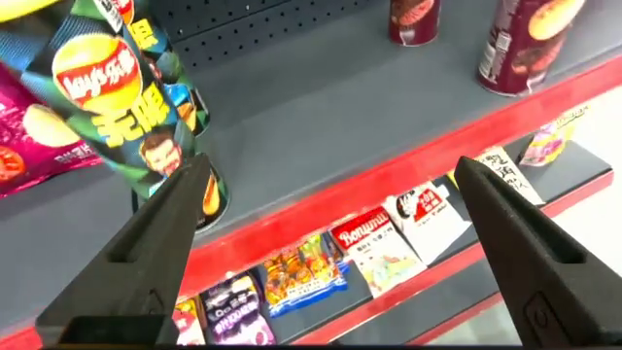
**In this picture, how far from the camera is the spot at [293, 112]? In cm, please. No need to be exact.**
38 centimetres

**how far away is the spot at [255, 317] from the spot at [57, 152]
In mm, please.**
437 millimetres

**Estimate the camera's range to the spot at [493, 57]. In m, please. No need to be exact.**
0.33 metres

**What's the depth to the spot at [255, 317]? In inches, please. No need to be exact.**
24 inches

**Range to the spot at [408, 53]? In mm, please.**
411 millimetres

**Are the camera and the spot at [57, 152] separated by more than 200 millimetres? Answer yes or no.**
Yes

